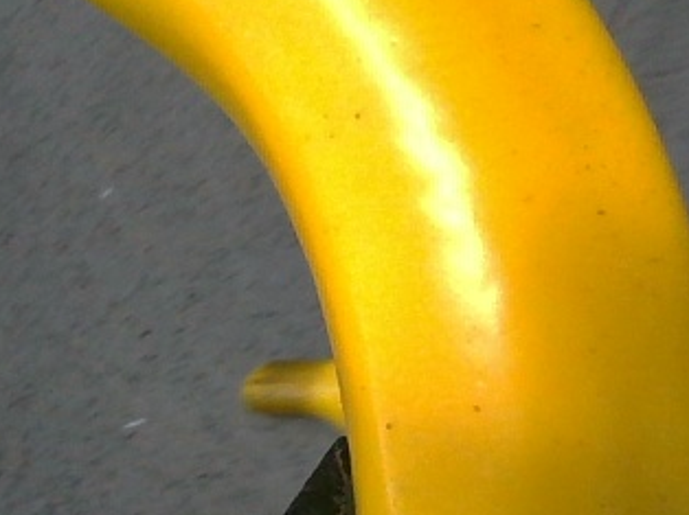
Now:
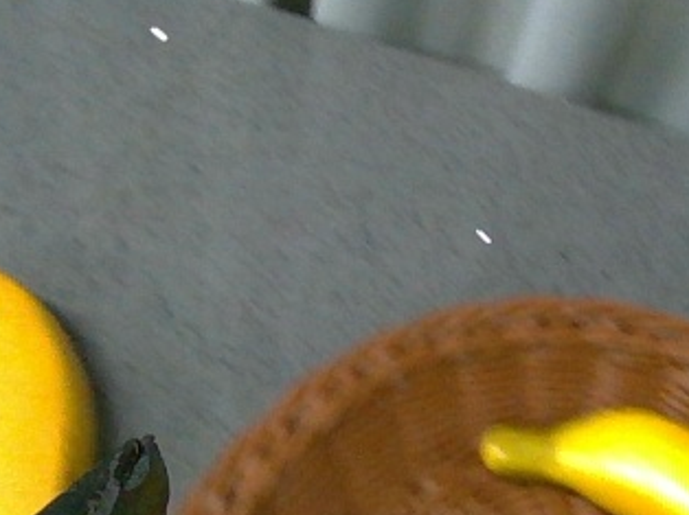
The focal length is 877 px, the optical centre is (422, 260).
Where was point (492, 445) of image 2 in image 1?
out of view
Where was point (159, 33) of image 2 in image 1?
hidden
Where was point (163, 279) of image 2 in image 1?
hidden
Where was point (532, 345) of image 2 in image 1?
out of view
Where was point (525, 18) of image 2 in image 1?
out of view
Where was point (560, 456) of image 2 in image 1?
out of view
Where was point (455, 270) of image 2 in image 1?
out of view
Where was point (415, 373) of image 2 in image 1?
out of view
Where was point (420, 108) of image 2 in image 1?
out of view
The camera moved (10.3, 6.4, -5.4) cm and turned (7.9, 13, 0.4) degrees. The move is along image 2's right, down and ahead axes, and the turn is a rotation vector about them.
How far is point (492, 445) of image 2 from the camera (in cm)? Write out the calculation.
Same point in image 1: out of view, so can't triangulate
Depth ≈ 29.0 cm
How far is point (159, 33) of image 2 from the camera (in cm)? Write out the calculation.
Same point in image 1: hidden, so can't triangulate
Depth ≈ 44.4 cm
